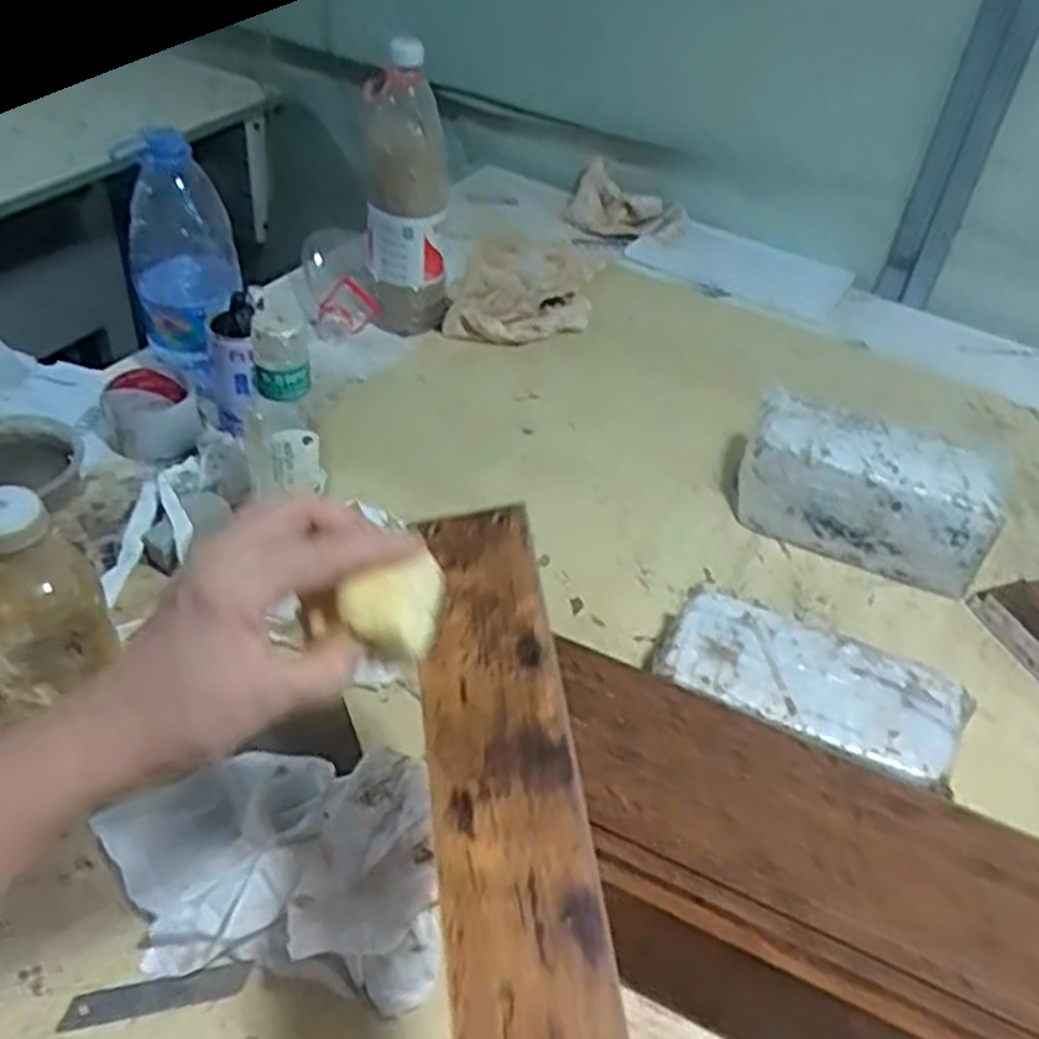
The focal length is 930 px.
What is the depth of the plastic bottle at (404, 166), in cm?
93.6
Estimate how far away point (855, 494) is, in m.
0.78
